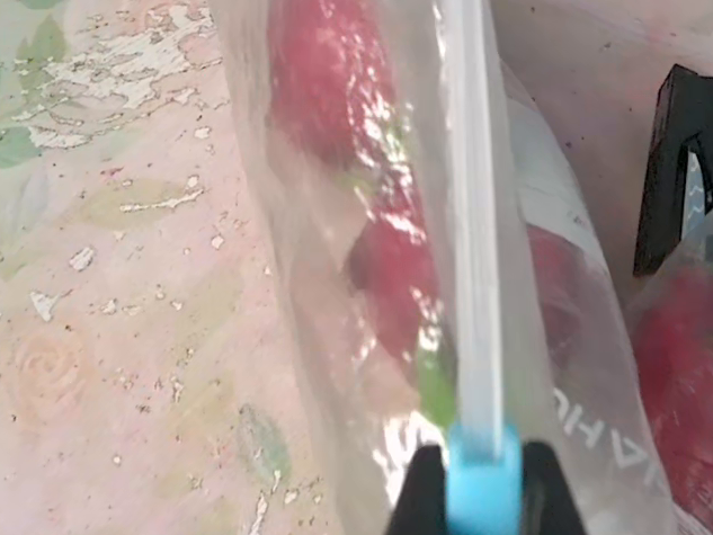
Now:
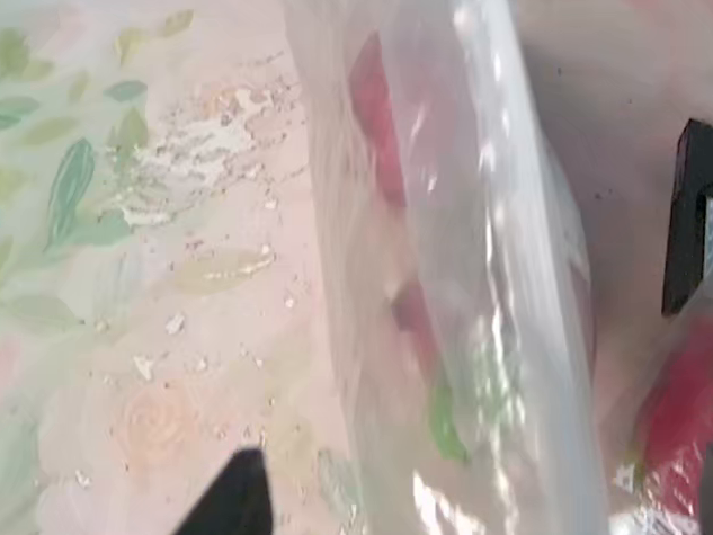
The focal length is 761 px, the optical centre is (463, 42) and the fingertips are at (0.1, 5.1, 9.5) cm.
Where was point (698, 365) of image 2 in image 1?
[679, 325]
